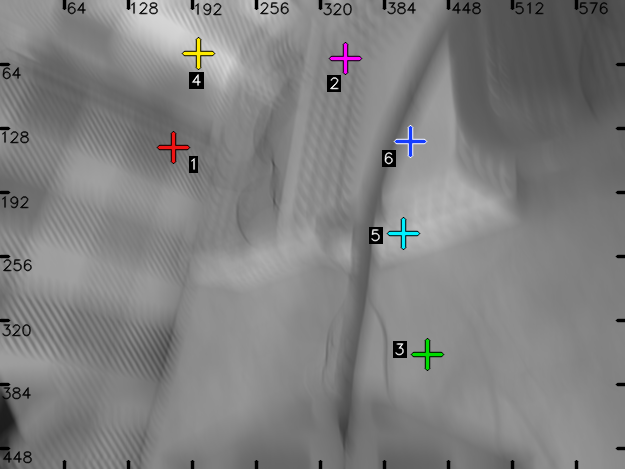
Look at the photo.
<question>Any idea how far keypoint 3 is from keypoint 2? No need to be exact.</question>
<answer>About 14 inches</answer>
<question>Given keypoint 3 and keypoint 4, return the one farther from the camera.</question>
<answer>Keypoint 4</answer>
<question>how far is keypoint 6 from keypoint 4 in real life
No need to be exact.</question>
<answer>About 19 inches</answer>
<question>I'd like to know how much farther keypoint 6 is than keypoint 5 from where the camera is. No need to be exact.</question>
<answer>About 3 inches</answer>
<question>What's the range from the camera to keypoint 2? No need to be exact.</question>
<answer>About 22 inches</answer>
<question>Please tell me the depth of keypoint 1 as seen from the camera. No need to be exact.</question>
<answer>About 38 inches</answer>
